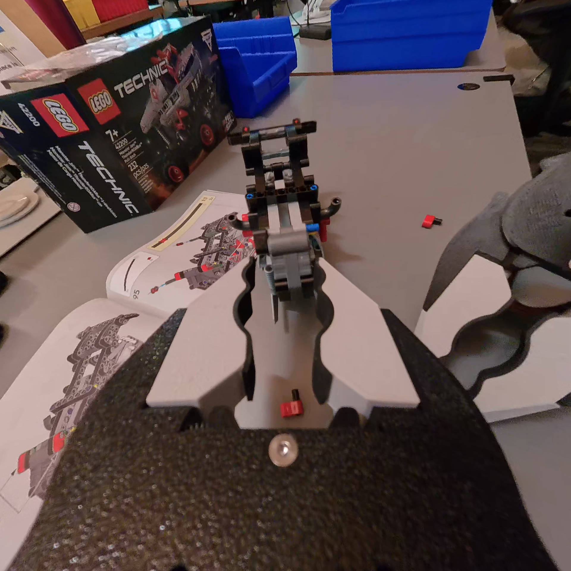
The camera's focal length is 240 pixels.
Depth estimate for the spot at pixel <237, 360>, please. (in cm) Roughly 7.4 cm
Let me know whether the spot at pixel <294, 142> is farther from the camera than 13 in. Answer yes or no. No
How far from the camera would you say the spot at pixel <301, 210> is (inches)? Roughly 6.9 in
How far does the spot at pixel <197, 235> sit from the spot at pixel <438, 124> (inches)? Roughly 15.6 in
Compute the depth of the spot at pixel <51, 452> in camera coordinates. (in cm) Roughly 16.2 cm
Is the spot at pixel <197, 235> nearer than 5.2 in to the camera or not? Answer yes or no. No
